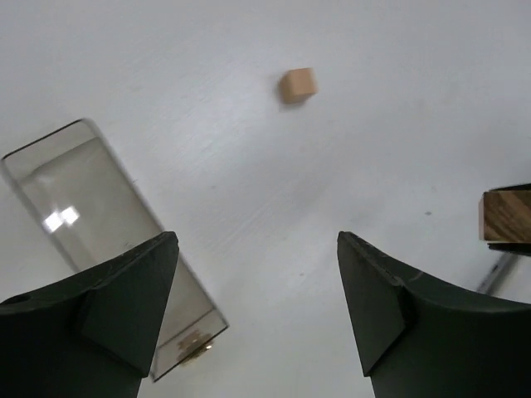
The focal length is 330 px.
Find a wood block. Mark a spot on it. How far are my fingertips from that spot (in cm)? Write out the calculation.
Where the fingertips would meet: pixel (255, 239), depth ≈ 14.9 cm
Wood block: pixel (297, 86), depth ≈ 36.3 cm
Forward = object depth - fingertip depth = 36.3 - 14.9 = 21.4 cm
Right of the fingertips ≈ 3.9 cm
Down from the fingertips ≈ -14.7 cm
Distance = √(forward² + right² + down²) = √(21.4² + 3.9² + (-14.7)²) = 26.3 cm
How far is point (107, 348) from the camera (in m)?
0.09
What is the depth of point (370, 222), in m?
0.42
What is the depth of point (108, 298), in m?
0.09
